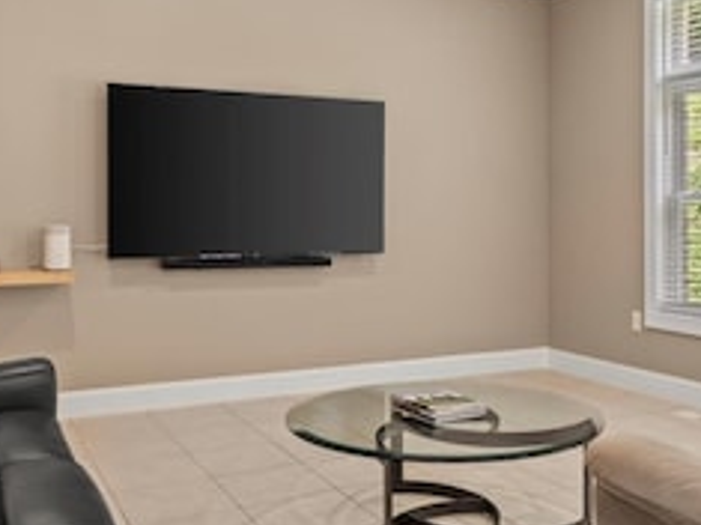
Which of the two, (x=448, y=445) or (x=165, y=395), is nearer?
(x=448, y=445)

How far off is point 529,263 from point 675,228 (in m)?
1.15

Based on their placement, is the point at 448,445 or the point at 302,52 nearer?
the point at 448,445

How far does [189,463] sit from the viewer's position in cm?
388

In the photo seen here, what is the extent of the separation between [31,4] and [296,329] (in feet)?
7.58

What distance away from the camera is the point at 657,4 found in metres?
4.95

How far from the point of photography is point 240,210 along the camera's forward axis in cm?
495

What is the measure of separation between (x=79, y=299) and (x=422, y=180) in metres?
2.20

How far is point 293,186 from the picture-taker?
200 inches

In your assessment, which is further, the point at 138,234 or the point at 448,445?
the point at 138,234

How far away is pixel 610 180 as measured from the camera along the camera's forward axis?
5.39 m

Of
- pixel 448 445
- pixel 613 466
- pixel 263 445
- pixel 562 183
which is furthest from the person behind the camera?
pixel 562 183

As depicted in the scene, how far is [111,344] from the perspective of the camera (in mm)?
4777

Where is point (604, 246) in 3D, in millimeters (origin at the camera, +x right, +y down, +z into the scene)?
(1617, -113, 5454)

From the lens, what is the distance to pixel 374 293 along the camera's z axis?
17.8 ft

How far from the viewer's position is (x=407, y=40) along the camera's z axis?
5402 mm

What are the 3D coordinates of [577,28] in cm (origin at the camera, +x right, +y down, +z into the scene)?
(150, -155, 557)

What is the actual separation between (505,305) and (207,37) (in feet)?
8.63

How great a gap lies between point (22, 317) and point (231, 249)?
1134 mm

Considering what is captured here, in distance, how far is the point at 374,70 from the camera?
532cm

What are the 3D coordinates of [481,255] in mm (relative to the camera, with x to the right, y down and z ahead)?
(884, -61, 5763)

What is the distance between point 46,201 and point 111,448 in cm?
135

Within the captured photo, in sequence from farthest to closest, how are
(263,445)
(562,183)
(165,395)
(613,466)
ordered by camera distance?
(562,183) → (165,395) → (263,445) → (613,466)
